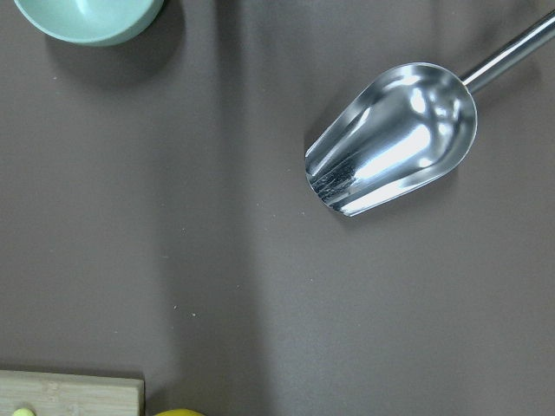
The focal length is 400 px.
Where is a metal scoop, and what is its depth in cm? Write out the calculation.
Location: (408, 130)
Edges: (415, 63), (462, 158)
Apparent size = √((462 − 415)² + (158 − 63)²) = 106 px
Actual size ≈ 8.5 cm
Distance from the camera = focal length × actual size ÷ apparent size = 400 × 8.5 ÷ 106 = 32.1 cm
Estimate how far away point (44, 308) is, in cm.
39.4
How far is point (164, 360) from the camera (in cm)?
39.0
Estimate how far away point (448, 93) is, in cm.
32.4
